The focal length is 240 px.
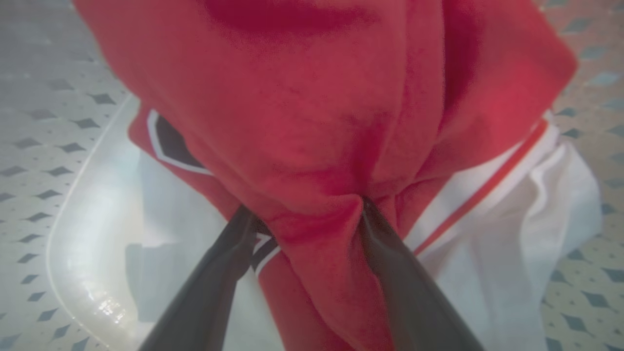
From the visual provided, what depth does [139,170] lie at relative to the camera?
118mm

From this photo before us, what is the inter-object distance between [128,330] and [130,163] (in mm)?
107

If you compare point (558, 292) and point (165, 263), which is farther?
point (165, 263)

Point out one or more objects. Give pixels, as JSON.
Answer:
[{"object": "red fabric", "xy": [302, 112]}, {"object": "white striped panel", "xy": [512, 209]}]

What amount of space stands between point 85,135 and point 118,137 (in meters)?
0.013

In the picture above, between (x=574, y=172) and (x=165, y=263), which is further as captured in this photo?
(x=165, y=263)

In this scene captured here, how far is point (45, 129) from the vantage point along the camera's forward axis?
7.2 cm

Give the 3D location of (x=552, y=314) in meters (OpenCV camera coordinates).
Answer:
(0.105, 0.063, 0.096)

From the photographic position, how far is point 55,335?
0.117 metres

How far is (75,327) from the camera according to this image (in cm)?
12.7

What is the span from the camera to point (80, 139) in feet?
0.285

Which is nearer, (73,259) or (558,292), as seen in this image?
(558,292)

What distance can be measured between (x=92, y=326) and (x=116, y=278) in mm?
33

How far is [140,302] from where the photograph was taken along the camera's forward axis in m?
0.138

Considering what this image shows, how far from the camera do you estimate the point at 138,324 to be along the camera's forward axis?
14.0 centimetres

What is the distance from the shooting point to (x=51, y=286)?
122 millimetres

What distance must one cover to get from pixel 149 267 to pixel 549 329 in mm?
198

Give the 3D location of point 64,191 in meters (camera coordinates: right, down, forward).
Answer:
(-0.106, 0.009, 0.098)
